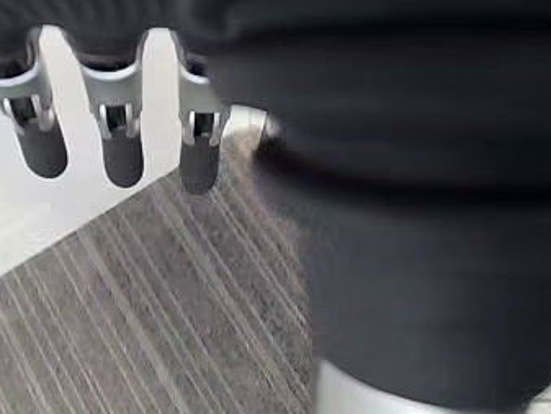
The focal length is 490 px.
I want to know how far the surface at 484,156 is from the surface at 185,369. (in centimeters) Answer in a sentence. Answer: The segment joining the surface at 484,156 and the surface at 185,369 has a length of 61.2 centimeters.
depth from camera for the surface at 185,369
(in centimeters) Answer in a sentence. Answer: The surface at 185,369 is at a depth of 63.3 centimeters.
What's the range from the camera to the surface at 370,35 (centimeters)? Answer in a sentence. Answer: The distance between the lens and the surface at 370,35 is 6.2 centimeters.
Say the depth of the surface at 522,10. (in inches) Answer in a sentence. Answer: The distance between the lens and the surface at 522,10 is 2.9 inches.
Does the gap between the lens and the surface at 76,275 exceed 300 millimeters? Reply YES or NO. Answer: YES
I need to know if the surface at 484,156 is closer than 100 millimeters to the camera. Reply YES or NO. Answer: YES
